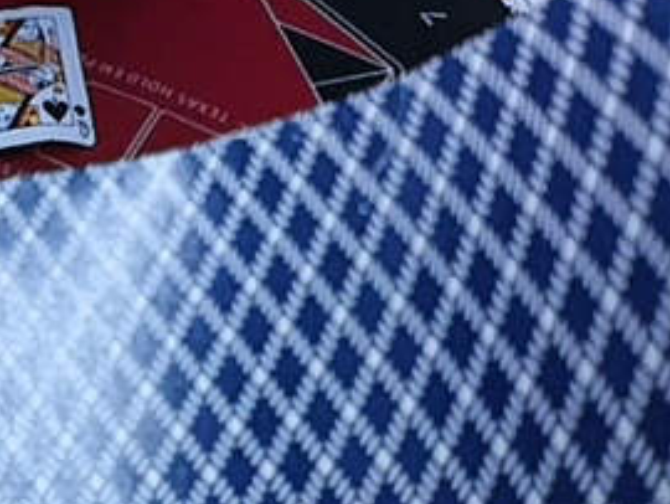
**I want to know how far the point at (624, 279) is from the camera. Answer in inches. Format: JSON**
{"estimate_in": 1.9}

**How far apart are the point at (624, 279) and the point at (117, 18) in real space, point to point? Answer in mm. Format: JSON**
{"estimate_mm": 371}

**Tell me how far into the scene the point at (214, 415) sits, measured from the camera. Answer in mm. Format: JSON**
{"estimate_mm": 53}

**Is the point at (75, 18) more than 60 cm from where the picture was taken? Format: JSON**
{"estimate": false}

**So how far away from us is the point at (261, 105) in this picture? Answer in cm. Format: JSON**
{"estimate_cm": 37.0}

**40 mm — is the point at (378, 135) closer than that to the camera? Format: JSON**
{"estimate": false}

